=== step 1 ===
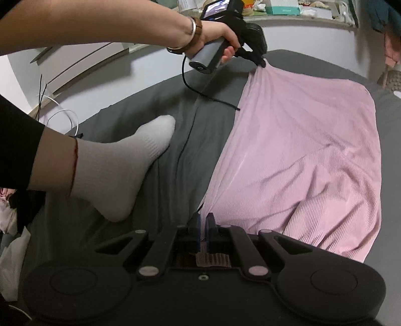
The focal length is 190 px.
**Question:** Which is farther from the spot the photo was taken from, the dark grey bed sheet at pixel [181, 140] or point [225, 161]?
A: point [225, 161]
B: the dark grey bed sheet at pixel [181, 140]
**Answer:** B

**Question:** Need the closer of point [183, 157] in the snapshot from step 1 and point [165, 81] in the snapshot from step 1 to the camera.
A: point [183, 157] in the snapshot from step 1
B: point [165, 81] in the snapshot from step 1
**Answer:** A

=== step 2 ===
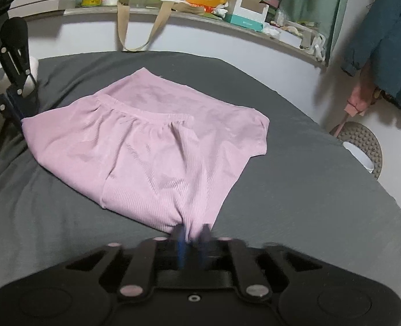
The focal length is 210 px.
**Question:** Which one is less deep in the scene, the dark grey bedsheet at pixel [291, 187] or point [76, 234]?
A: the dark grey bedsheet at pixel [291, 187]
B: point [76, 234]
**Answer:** B

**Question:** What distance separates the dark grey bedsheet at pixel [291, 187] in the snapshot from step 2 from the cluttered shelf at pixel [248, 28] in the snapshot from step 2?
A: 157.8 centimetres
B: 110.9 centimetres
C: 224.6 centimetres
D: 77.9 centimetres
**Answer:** D

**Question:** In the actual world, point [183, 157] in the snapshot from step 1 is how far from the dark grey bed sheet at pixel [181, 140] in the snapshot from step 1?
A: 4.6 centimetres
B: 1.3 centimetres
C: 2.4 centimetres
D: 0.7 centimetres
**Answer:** A

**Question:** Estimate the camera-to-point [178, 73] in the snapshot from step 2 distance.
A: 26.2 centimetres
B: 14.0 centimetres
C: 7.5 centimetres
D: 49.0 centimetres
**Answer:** D

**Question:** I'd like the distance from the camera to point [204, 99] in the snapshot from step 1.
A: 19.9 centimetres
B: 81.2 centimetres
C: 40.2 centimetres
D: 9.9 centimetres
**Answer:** C

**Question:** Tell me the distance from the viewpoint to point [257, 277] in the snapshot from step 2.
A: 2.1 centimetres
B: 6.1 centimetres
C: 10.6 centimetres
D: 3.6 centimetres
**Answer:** B

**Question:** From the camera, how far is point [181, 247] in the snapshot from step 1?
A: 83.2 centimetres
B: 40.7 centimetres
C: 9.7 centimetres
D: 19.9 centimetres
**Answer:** C

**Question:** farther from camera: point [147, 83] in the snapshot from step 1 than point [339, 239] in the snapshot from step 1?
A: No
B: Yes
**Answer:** B

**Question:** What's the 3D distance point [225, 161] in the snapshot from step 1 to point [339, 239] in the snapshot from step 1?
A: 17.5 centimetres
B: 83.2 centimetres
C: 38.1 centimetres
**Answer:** A

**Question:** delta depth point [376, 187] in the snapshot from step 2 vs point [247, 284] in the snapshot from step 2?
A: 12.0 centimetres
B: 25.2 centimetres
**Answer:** B

